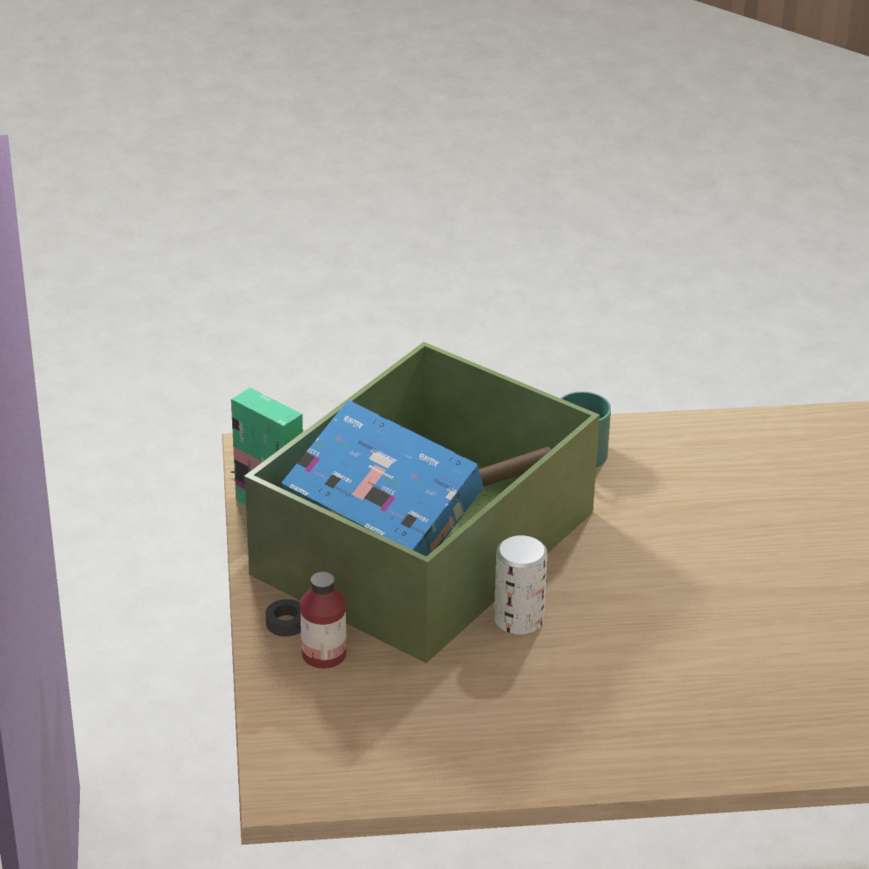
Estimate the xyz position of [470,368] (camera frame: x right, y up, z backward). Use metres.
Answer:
(0.051, 0.094, -3.251)

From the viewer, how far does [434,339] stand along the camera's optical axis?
16.080 feet

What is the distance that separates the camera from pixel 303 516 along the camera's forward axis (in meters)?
2.998

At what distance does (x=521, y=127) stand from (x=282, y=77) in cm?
65.4

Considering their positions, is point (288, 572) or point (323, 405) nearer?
point (288, 572)

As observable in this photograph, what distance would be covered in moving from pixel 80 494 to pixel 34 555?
1.298 meters

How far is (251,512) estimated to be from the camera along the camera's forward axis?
3061mm

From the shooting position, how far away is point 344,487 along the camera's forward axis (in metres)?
3.024

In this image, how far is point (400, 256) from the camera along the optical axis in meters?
5.171

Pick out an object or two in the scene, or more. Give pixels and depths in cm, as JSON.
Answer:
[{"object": "can", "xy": [520, 585], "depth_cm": 298.3}, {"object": "bottle", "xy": [323, 623], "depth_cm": 293.5}]

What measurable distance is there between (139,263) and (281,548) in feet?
7.182

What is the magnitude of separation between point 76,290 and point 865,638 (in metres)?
2.488

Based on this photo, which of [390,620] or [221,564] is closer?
[390,620]

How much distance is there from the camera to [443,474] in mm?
3011

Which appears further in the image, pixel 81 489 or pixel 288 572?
pixel 81 489

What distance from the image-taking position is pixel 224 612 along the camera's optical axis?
4171 millimetres

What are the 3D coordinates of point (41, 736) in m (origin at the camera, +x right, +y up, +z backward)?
(-0.535, -0.411, -3.122)

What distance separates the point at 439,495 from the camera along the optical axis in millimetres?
2994
